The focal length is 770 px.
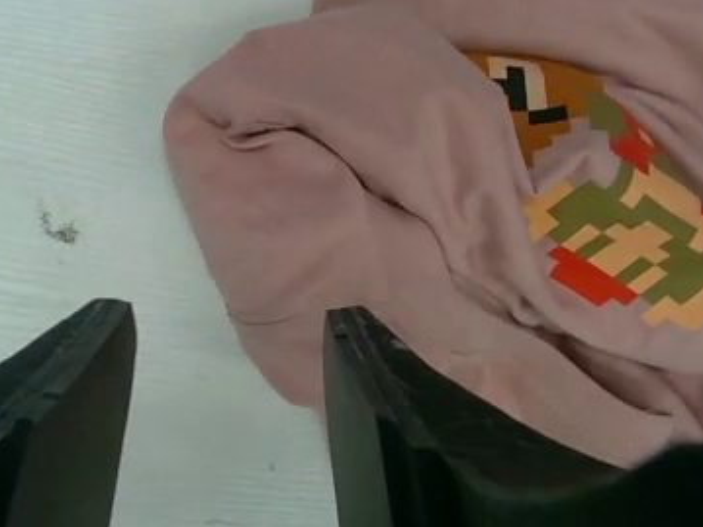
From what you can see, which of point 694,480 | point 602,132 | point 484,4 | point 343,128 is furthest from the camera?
point 484,4

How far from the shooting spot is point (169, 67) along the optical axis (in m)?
0.298

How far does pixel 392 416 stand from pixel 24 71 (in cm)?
25.3

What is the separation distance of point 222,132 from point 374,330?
0.512 feet

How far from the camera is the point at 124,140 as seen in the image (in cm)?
30.1

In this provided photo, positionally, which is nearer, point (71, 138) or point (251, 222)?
point (251, 222)

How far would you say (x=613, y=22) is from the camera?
13.13 inches

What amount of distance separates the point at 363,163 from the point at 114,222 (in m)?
0.115

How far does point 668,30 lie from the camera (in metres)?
0.335

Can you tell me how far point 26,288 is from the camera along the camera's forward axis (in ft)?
1.007

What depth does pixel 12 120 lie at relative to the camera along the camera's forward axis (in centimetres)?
28.8

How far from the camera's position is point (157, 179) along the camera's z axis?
1.013 feet

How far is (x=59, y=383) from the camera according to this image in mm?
96

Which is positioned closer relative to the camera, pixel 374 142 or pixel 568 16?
pixel 374 142

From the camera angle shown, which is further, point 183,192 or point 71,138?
point 71,138

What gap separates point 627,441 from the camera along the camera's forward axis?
0.338 metres

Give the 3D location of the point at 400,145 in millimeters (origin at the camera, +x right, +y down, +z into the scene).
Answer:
(16, -39, 257)

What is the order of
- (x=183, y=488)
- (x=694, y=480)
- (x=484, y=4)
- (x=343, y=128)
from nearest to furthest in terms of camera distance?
(x=694, y=480) → (x=343, y=128) → (x=484, y=4) → (x=183, y=488)

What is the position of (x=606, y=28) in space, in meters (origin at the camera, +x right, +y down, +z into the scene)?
(0.107, -0.099, 0.333)

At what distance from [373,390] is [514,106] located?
0.723ft

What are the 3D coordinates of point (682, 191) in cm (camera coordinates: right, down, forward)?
(12.1, -2.7, 29.6)

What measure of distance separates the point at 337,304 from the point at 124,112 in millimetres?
116

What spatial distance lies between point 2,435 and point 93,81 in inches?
9.53
